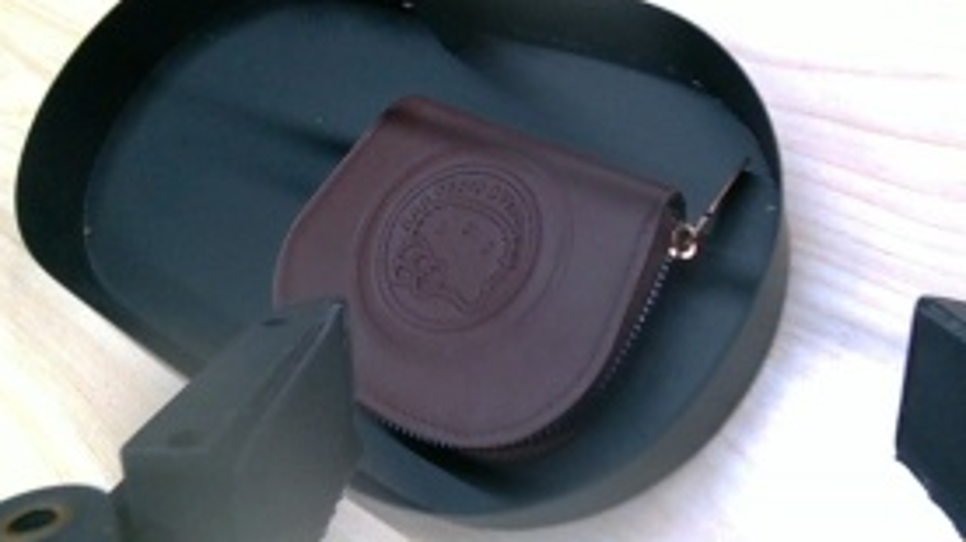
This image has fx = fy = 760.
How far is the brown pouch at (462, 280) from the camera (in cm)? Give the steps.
True size ~ 8.2 cm
Endpoints: (384, 417), (541, 144)
Size in pixels = sqrt((541 - 384)**2 + (417 - 144)**2) = 315 px
Distance from the camera = focal length * true size / size in pixels = 760 * 8.2 / 315 = 19.8 cm
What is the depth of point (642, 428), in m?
0.19
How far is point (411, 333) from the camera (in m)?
0.20
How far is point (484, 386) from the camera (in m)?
0.18
